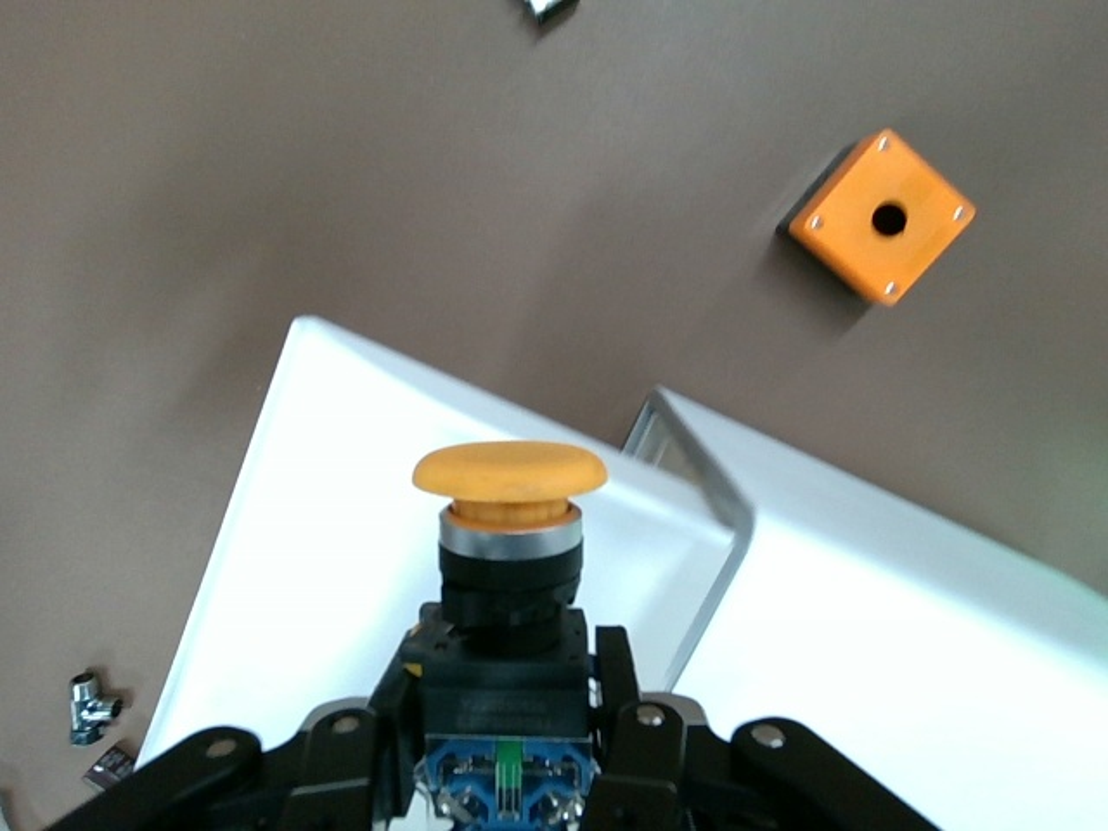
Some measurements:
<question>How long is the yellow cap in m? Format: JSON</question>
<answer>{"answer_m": 0.036}</answer>
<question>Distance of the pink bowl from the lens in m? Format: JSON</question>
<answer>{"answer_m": null}</answer>
